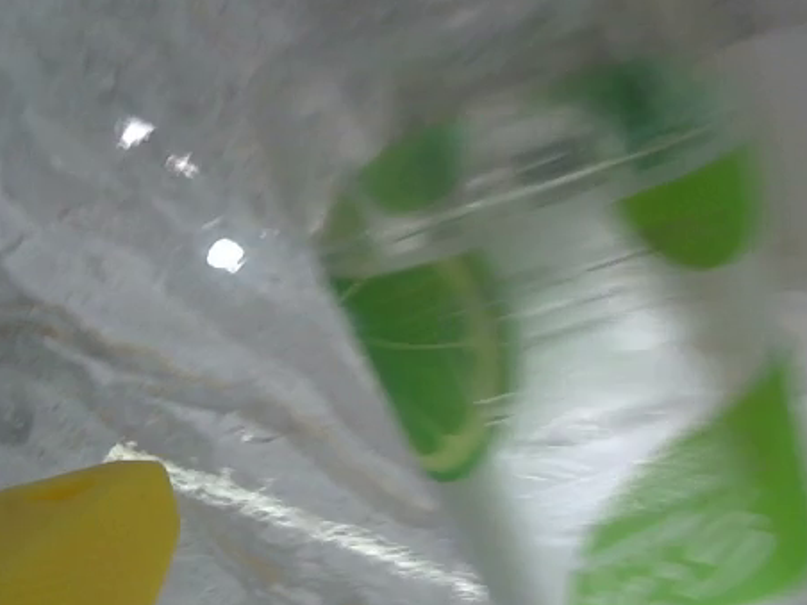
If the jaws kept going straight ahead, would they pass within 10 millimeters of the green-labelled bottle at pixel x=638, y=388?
No

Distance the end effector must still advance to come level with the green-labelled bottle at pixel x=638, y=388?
6 millimeters

